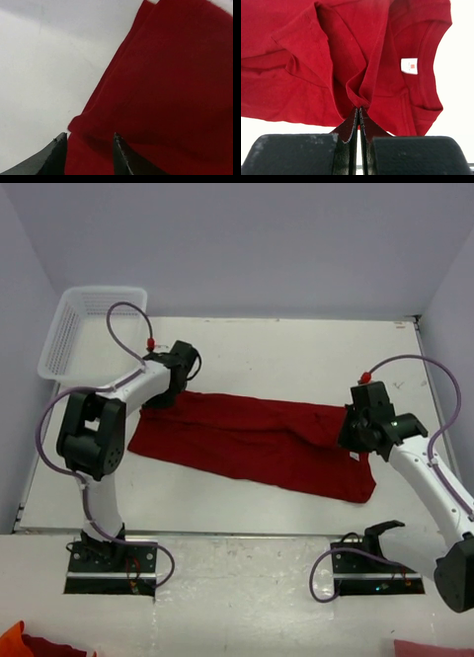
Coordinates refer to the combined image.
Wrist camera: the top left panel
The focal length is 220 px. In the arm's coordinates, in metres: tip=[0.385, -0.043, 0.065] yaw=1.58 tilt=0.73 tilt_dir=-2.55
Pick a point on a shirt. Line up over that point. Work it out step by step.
Shirt: at (185, 84)
Spot straight below the gripper: (107, 134)
Error right in the picture ≈ 0.055 m
Error up in the picture ≈ 0.043 m
Picture right, in the arm's axes = (cos(yaw), sin(yaw)) = (cos(1.58), sin(1.58)) = (-0.009, 1.000)
Picture up, in the arm's axes = (-sin(yaw), cos(yaw)) = (-1.000, -0.009)
Move = error right * picture right + error up * picture up = 0.055 * (-0.009, 1.000) + 0.043 * (-1.000, -0.009) = (-0.043, 0.055) m
Target = tip + move = (0.385, -0.043) + (-0.043, 0.055) = (0.342, 0.012) m
Length of the move = sqrt((-0.043)^2 + 0.055^2) = 0.070 m
Lined up before the move (within 0.02 m)? 0.070 >= 0.02, so no
